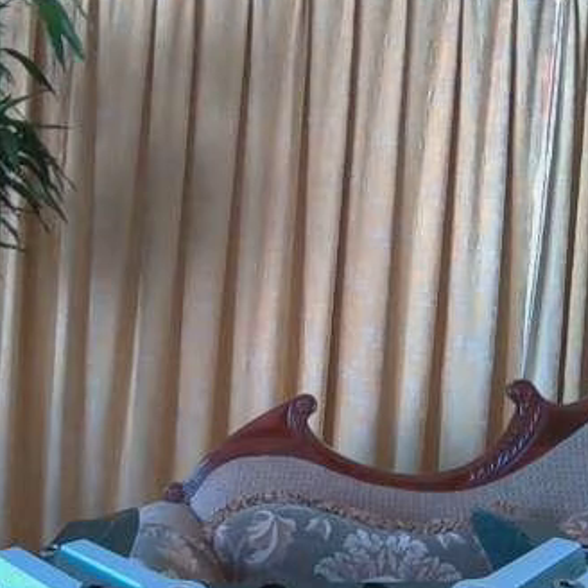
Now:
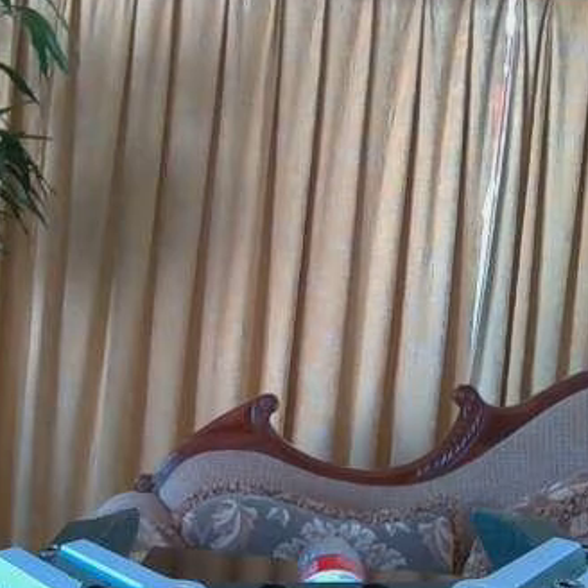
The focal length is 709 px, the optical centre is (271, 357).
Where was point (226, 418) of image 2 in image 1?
[261, 421]
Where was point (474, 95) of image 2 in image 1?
[520, 67]
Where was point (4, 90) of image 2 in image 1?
[20, 81]
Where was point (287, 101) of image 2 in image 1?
[319, 82]
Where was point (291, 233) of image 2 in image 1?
[326, 223]
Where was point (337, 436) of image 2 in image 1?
[381, 439]
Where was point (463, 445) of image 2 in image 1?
[520, 446]
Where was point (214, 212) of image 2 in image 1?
[244, 203]
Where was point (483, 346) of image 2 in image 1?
[537, 338]
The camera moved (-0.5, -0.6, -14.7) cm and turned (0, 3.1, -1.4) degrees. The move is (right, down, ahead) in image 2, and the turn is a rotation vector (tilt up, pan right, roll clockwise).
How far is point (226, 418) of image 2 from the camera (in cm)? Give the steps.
In image 1: (261, 421)
Lens distortion: small
With the camera's turn undone = (261, 421) rotated by (0, -3.1, 1.4) degrees = (221, 420)
Disparity in x = 221 - 226 = -5 px, too small to triangulate
Depth by eye: about 200.1 cm
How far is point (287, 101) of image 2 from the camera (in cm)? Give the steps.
In image 1: (319, 82)
Lens distortion: small
With the camera's turn undone = (319, 82) rotated by (0, -3.1, 1.4) degrees = (287, 83)
Disparity in y = 83 - 101 = -18 px
Pixels from centre = 83 - 357 = -274 px
Depth = (focal length * move down - pixels from centre * move ahead) / disparity = (709 * (-0.6) - (-274) * (-14.7)) / (-18) = (-425.4 - 4027.8) / (-18) = -4453.2 / (-18) = 247.4 cm
